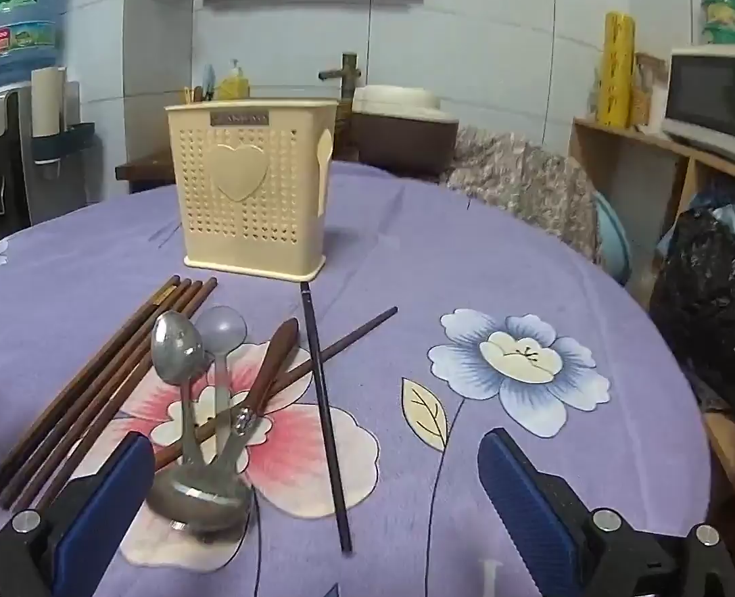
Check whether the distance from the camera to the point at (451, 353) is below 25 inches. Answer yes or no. yes
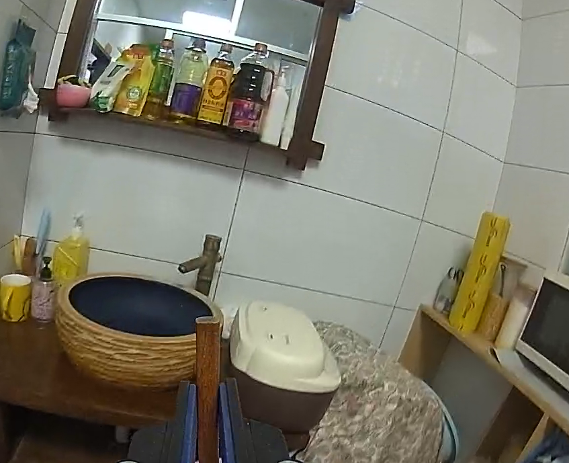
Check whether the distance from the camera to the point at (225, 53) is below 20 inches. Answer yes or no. no
